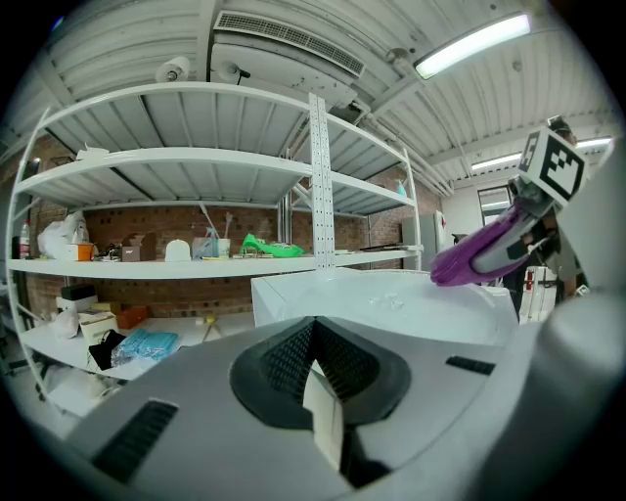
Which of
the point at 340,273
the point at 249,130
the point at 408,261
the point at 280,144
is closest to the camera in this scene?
the point at 340,273

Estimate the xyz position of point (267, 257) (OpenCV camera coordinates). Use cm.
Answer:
(-19.6, 4.6, 61.3)

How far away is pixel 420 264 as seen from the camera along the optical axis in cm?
111.3

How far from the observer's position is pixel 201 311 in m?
0.909

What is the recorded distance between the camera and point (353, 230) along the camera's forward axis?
1.642m

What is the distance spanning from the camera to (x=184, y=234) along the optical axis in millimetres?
869

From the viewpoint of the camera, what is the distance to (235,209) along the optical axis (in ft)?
3.440

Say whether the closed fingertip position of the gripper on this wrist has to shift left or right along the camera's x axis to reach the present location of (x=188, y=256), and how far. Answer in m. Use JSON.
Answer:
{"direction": "left", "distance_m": 0.481}

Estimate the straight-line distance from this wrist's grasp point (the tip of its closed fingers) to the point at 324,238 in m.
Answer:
0.548

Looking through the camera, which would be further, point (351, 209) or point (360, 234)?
point (360, 234)

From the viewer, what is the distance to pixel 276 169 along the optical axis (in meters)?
0.563

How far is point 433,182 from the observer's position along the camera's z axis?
266.8cm

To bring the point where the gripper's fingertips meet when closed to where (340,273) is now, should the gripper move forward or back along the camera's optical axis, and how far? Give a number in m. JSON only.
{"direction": "forward", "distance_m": 0.281}

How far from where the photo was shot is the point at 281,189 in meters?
0.862

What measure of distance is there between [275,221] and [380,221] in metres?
1.442

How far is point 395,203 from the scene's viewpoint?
1101 millimetres

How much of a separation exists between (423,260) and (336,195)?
1629 millimetres

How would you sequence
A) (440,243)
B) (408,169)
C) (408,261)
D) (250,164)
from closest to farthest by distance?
(250,164) → (408,169) → (440,243) → (408,261)

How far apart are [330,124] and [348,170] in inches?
27.08

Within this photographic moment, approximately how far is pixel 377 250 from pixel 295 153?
1.073 metres

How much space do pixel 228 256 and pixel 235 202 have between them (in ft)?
1.541

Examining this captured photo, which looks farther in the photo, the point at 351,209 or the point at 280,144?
the point at 351,209

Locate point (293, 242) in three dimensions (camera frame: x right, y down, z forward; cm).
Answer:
(-17.0, -4.2, 128.5)

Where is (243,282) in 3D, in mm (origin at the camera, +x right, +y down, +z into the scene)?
(-552, 278, 1079)

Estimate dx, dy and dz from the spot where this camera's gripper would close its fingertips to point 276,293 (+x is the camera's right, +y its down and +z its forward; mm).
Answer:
(-72, 26, 134)

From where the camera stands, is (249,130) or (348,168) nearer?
(249,130)

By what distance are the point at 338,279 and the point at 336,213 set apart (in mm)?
1210
